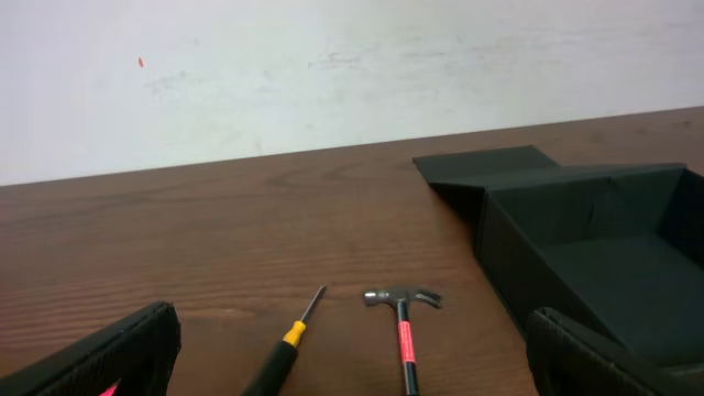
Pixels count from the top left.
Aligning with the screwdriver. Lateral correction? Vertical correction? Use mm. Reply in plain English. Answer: Lining the jaws up with the screwdriver requires a translation of 63 millimeters left and 153 millimeters down.
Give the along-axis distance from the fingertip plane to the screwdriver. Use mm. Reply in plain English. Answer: Projected onto the approach axis, the distance from the fingertips to the screwdriver comes to 99 millimeters.
